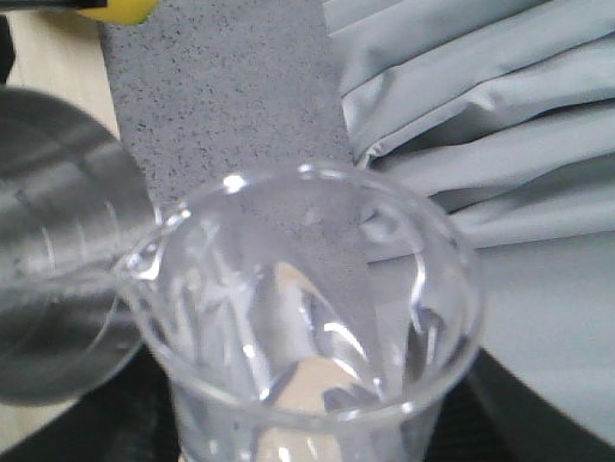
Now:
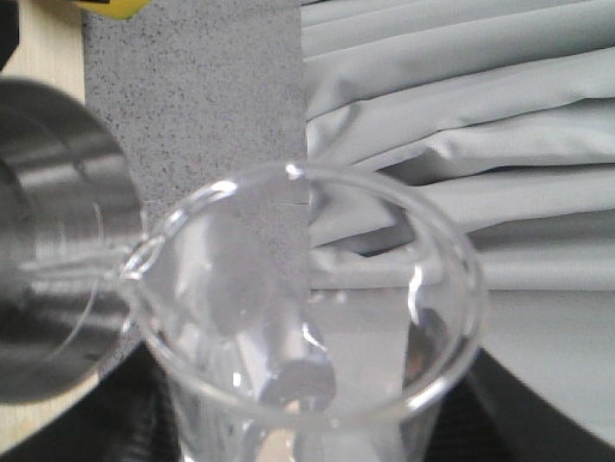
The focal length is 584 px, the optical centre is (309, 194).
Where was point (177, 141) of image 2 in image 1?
[213, 137]
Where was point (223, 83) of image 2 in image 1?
[250, 72]
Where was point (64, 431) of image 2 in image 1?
on the gripper
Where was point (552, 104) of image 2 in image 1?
[595, 35]
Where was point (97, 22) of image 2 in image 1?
[116, 31]
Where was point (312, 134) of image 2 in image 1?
[350, 109]
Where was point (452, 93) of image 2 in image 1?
[487, 42]
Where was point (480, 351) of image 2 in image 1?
on the gripper
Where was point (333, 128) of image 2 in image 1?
[369, 99]
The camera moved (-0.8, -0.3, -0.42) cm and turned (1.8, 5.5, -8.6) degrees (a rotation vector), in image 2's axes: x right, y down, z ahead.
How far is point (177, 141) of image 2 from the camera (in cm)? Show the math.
Same point in image 1: (213, 137)
Lens distortion: small
With the camera's turn undone = (213, 137) rotated by (-1.8, -5.5, 8.6) degrees = (163, 136)
Shift in x = 163 - 177 = -14 px
Pixels from centre = 163 - 309 = -146 px
Depth = (focal length × move right - pixels from centre × move ahead) / shift = (584 × (-0.8) - (-146) × (-0.42)) / (-14) = (-467.2 - 61.32) / (-14) = -528.52 / (-14) = 37.8 cm
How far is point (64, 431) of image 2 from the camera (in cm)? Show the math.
Same point in image 1: it moves with the camera, so can't triangulate
Depth ≈ 7.4 cm
